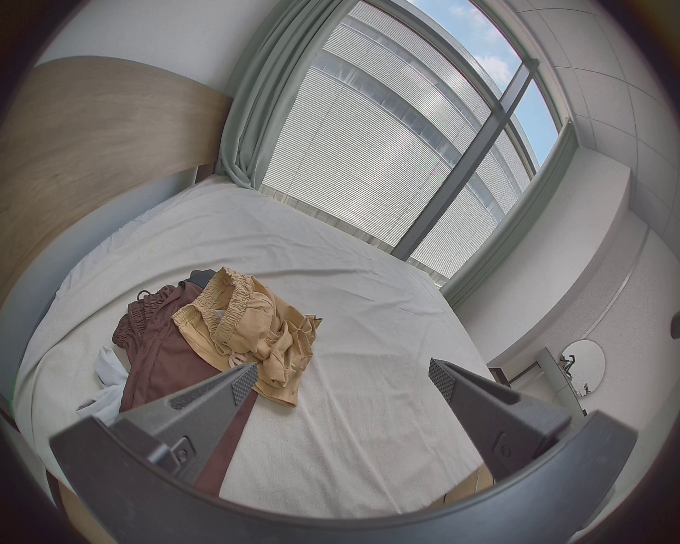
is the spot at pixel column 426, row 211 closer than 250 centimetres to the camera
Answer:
yes
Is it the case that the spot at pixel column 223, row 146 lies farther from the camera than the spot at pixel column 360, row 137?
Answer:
no
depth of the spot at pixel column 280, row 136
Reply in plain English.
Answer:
Relative to the camera, the spot at pixel column 280, row 136 sits at a depth of 96.4 centimetres.
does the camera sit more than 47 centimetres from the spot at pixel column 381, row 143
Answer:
yes
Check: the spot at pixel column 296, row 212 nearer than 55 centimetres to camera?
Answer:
no
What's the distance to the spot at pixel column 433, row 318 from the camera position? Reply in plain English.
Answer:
The depth of the spot at pixel column 433, row 318 is 102.2 centimetres.
